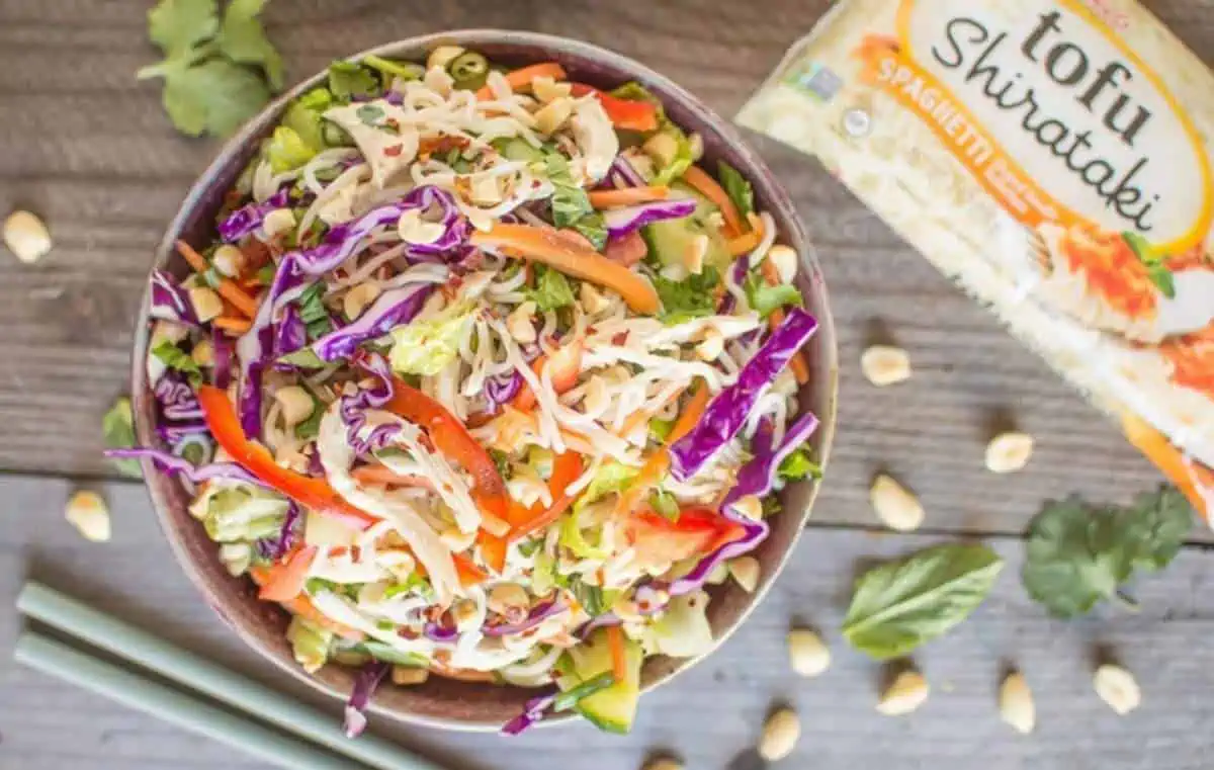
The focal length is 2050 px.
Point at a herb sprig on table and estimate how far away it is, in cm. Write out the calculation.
Position in the image: (1100, 547)
Endpoints: (1024, 581), (1191, 510)
Size in pixels = √((1191 - 1024)² + (581 - 510)²) = 181 px
Actual size ≈ 6.1 cm
Distance from the camera = focal length · actual size / size in pixels = 2050 · 6.1 / 181 = 69.1 cm
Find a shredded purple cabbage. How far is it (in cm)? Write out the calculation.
Position in the image: (324, 262)
Endpoints: (242, 359), (441, 189)
Size in pixels = √((441 - 242)² + (359 - 189)²) = 262 px
Actual size ≈ 7.2 cm
Distance from the camera = focal length · actual size / size in pixels = 2050 · 7.2 / 262 = 56.3 cm
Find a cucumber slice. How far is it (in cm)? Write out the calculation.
Position in the image: (613, 696)
Endpoints: (597, 630), (618, 733)
Size in pixels = √((618 - 597)² + (733 - 630)²) = 105 px
Actual size ≈ 3.1 cm
Distance from the camera = focal length · actual size / size in pixels = 2050 · 3.1 / 105 = 60.5 cm
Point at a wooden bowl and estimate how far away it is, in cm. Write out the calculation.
Position in the image: (442, 690)
Endpoints: (229, 622), (739, 141)
Size in pixels = √((739 - 229)² + (622 - 141)²) = 701 px
Actual size ≈ 20.3 cm
Distance from the camera = focal length · actual size / size in pixels = 2050 · 20.3 / 701 = 59.4 cm
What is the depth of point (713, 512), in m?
0.593
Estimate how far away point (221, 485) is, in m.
0.581
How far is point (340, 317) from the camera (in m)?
0.569
